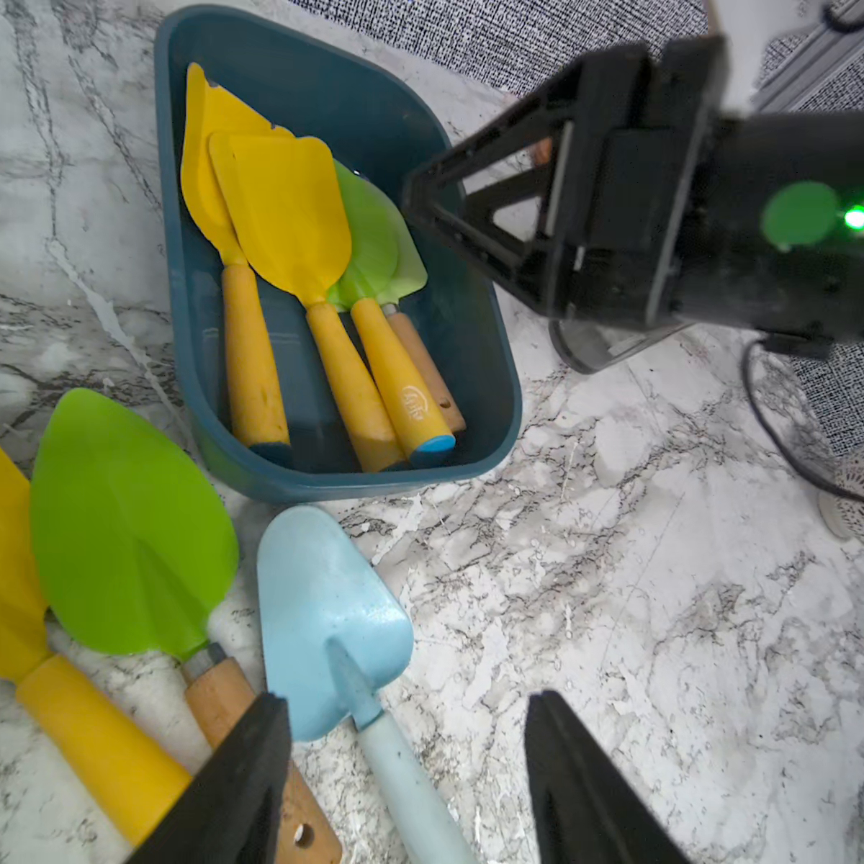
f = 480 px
Input: The arm must reach the yellow scoop at (x=277, y=175), starting from the pale blue handle at (x=430, y=835); which direction across the image is that, left or right?
Output: left
Input: With zero at the image's left edge, would a horizontal ruler reading at the pale blue handle at (x=430, y=835) exceed one at the yellow scoop at (x=277, y=175)?
Output: yes
